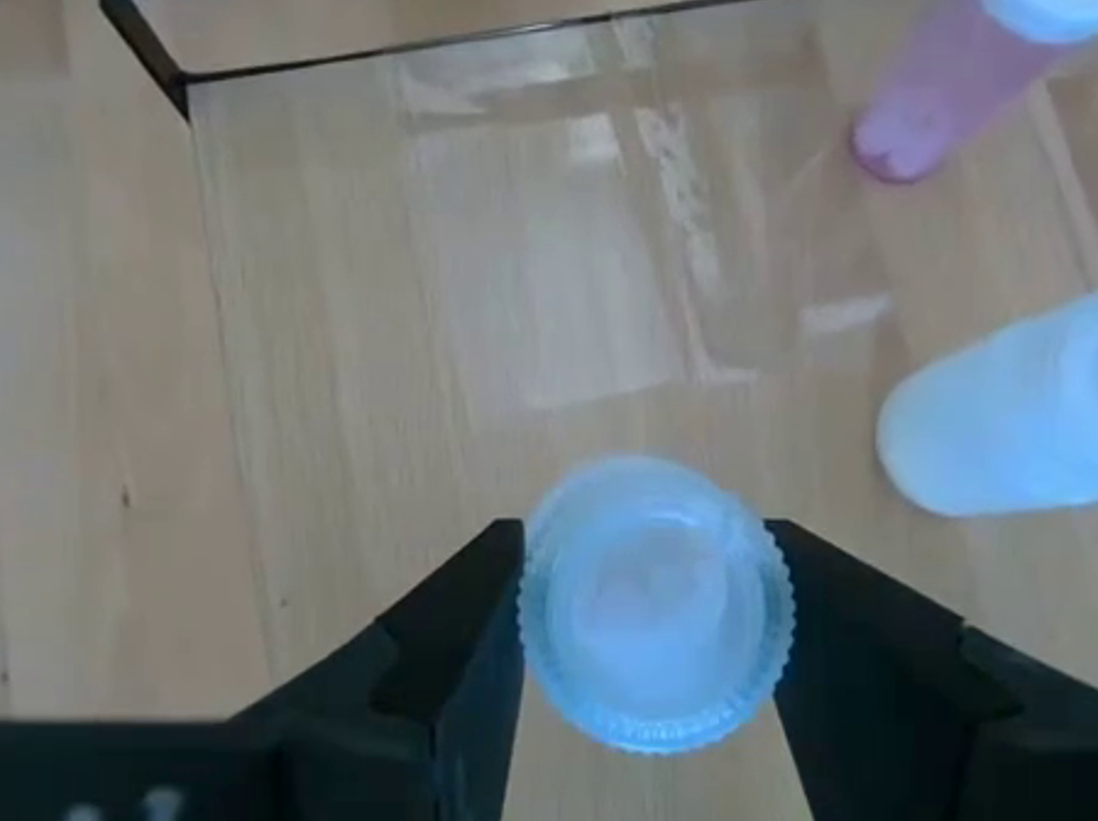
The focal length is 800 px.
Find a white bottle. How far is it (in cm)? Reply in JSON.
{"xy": [1072, 401], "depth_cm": 11.7}
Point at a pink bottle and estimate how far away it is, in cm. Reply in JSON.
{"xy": [950, 84], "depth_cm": 15.2}
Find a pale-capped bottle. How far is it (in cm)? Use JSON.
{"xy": [654, 599], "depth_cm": 8.8}
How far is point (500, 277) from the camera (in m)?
0.176
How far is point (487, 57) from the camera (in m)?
0.184
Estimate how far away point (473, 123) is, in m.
0.182
